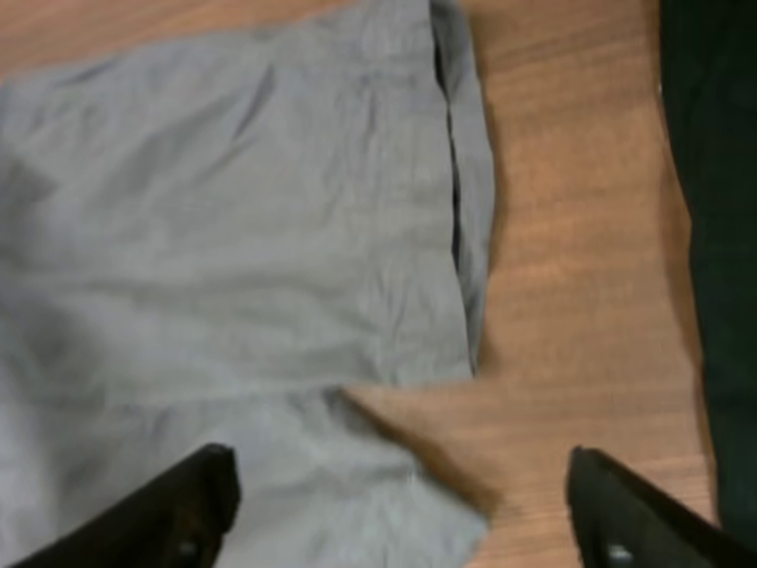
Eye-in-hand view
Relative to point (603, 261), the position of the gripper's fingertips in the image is lower.
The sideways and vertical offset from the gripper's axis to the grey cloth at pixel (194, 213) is 17 cm left and 5 cm down.
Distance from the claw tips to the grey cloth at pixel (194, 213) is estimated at 36 cm.
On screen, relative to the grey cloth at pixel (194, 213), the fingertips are lower.
